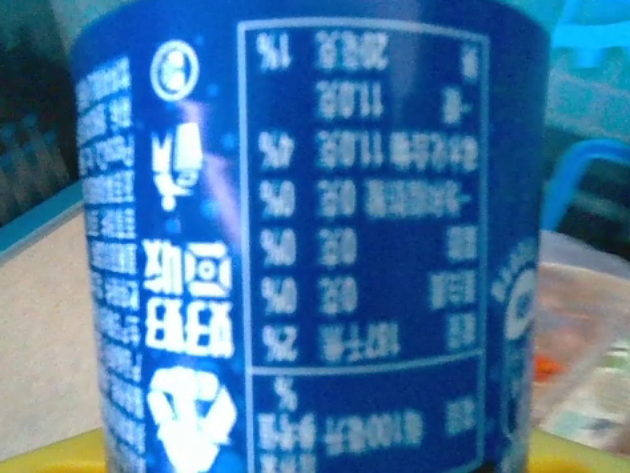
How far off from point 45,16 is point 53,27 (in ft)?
0.061

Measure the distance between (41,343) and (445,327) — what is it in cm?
67.6

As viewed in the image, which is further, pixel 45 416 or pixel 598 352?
pixel 45 416

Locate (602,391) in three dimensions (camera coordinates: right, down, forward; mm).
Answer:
(154, 83, 283)

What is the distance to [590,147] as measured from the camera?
1.505 feet

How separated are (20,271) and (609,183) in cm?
71.2

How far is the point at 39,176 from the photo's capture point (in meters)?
0.797

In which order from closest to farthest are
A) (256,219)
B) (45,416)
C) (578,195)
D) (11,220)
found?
(256,219), (578,195), (45,416), (11,220)

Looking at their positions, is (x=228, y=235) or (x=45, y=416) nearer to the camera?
(x=228, y=235)

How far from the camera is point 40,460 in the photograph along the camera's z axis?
68 mm

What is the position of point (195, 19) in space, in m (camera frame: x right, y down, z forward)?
(-0.011, -0.020, 0.047)

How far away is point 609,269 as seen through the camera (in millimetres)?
324

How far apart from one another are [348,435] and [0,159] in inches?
32.86

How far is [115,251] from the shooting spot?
5.3 cm

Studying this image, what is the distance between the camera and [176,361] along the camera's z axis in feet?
0.162

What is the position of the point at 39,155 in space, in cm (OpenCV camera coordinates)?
(-42.3, -12.5, 78.2)

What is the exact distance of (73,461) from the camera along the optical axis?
0.223 ft

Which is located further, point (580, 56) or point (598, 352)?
point (580, 56)

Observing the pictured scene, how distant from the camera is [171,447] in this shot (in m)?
0.050

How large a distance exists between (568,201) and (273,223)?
514 mm

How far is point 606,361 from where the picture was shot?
283 millimetres

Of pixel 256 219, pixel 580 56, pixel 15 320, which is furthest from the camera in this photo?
pixel 15 320

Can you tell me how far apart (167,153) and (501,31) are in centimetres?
3.5
